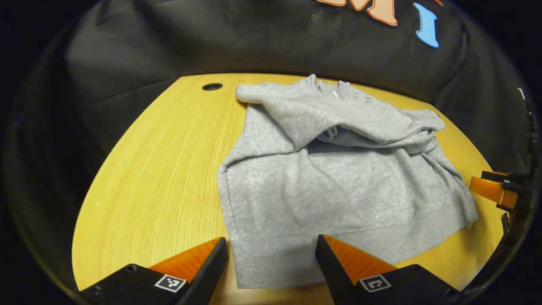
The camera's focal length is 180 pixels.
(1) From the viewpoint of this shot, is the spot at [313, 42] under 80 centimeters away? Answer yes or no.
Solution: yes
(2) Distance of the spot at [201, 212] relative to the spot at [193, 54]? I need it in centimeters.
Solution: 51.5 centimeters
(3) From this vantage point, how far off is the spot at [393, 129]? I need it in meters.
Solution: 0.256 meters
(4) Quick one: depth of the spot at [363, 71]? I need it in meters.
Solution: 0.505 meters
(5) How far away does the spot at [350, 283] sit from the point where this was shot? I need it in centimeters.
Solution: 6.4 centimeters
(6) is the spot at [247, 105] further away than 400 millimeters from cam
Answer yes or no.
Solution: no
